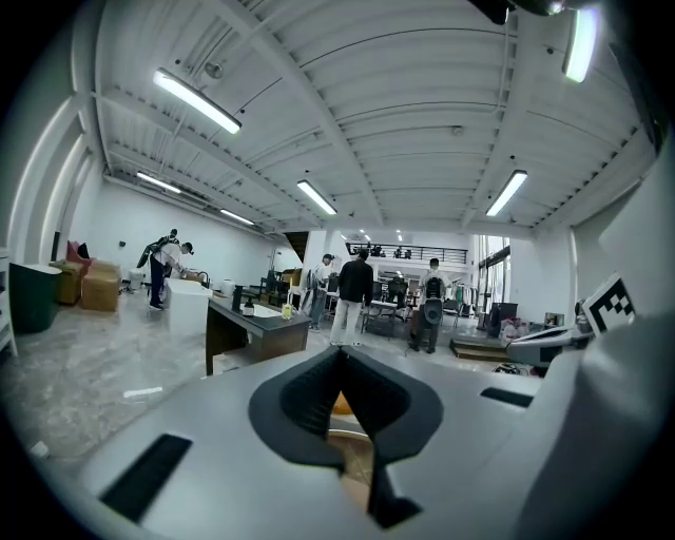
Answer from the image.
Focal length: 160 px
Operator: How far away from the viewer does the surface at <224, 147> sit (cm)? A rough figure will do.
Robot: Around 190 cm.
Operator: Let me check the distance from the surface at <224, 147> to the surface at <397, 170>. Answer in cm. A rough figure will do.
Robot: approx 282 cm
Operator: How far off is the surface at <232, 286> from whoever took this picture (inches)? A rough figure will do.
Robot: Depth: 192 in.
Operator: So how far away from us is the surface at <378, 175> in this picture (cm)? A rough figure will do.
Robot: Approximately 236 cm.
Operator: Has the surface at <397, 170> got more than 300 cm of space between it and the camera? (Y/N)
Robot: N
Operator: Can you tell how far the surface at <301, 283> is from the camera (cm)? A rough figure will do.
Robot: Maybe 463 cm.
